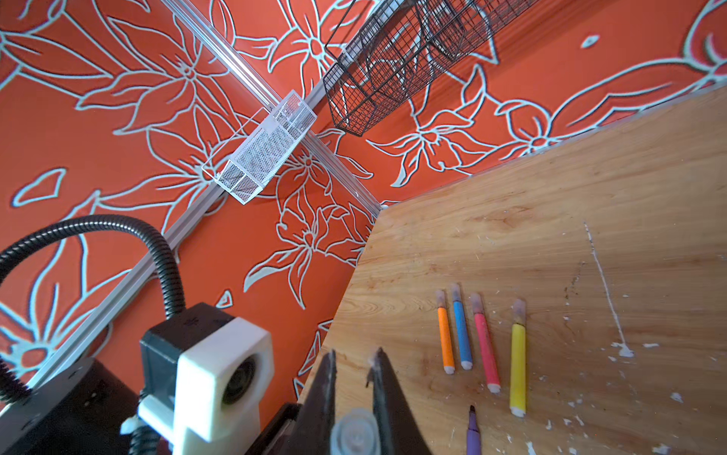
1. If the gripper pushed the orange pen at <448, 357> sideways away from itself, which way would the orange pen at <448, 357> slide, left or right, from the camera's view?
right
2. Cutting away the image from the top down, is the orange pen at <448, 357> gone before the purple pen at <473, 433>?
yes
